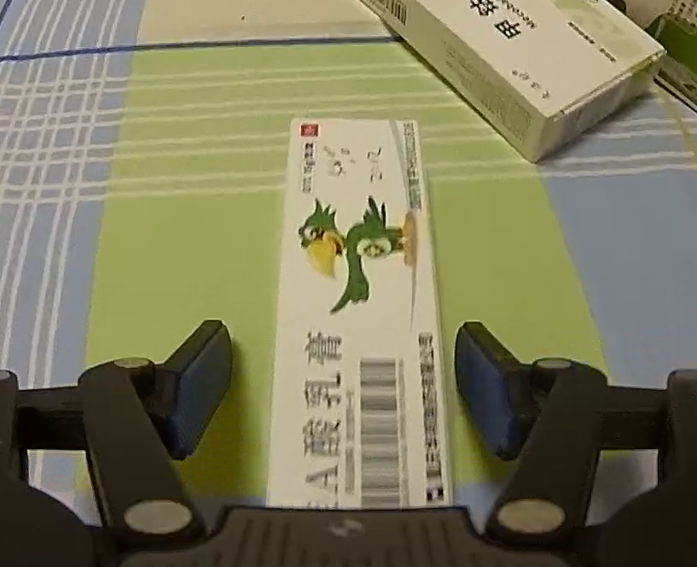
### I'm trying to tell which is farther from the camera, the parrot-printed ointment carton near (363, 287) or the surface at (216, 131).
surface at (216, 131)

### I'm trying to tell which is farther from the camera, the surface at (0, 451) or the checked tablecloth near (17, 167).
checked tablecloth near (17, 167)

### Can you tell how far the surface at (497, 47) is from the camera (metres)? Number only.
0.203

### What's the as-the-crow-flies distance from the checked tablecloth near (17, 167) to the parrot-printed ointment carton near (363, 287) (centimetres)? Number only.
12.9

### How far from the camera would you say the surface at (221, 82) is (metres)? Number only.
0.224

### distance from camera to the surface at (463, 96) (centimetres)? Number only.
22.3

